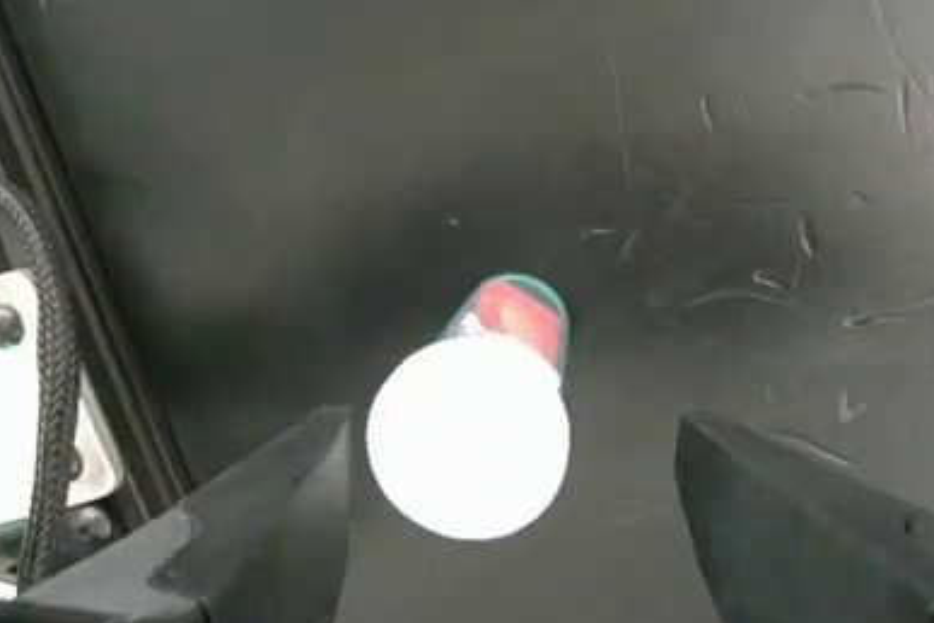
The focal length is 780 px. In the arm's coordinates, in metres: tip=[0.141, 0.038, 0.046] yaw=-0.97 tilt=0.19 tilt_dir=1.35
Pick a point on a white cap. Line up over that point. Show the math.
White cap: at (467, 421)
Spot straight below the gripper: (520, 440)
Gap right in the image ~ -0.007 m
Gap up in the image ~ 0.002 m
Image right, in the arm's axes = (cos(yaw), sin(yaw)) = (cos(-0.97), sin(-0.97)) = (0.565, -0.825)
Image up, in the arm's axes = (-sin(yaw), cos(yaw)) = (0.825, 0.565)
Move = gap right * image right + gap up * image up = -0.007 * (0.565, -0.825) + 0.002 * (0.825, 0.565) = (-0.002, 0.007) m
Goal = tip + move = (0.141, 0.038) + (-0.002, 0.007) = (0.139, 0.045) m
Distance to move = sqrt((-0.002)**2 + 0.007**2) = 0.007 m
Already lined up (within 0.02 m)? 0.007 < 0.02, so yes
